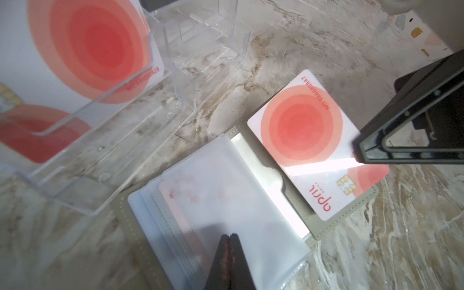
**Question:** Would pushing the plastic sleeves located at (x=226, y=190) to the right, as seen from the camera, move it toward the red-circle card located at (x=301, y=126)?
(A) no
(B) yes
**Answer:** (B) yes

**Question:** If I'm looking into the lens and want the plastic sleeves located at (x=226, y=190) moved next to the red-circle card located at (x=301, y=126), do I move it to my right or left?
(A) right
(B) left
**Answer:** (B) left

